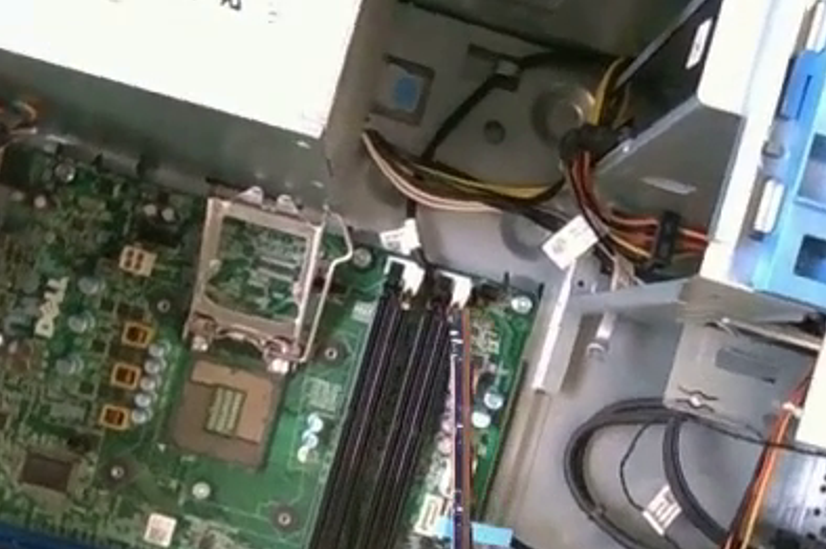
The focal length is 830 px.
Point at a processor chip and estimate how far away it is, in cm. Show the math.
Pixel: (227, 407)
Edge pixels: (182, 400), (273, 423)
Span in pixels = sqrt((273 - 182)^2 + (423 - 400)^2) = 94 px
True span ≈ 4.0 cm
Depth = focal length * true span / span in pixels = 830 * 4.0 / 94 = 35.3 cm
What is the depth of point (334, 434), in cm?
36.1
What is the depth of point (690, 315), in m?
0.287
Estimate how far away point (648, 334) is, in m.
0.377
